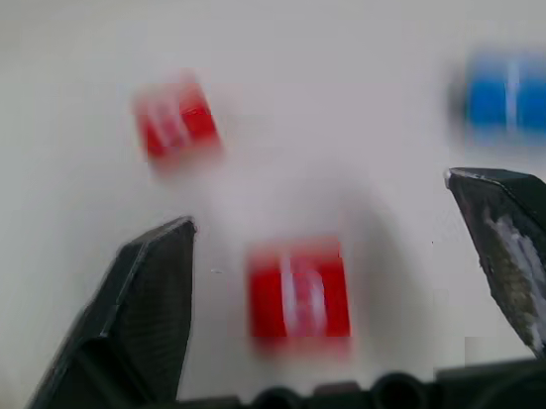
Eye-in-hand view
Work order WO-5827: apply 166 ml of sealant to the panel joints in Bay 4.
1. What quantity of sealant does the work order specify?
The work order specifies 166 ml of sealant.
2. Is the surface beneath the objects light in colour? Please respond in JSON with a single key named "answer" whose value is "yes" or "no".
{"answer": "yes"}
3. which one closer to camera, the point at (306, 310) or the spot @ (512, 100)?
The point at (306, 310).
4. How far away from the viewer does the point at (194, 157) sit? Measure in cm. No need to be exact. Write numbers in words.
Fifteen centimetres.
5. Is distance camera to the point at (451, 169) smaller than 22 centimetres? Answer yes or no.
Yes.
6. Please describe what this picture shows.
The picture shows two small red objects and one blue object, each with a pale stripe, on a whitish surface between and beyond the black fingers of a gripper.
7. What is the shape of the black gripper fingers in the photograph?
The black gripper fingers are angular and taper towards their tips.
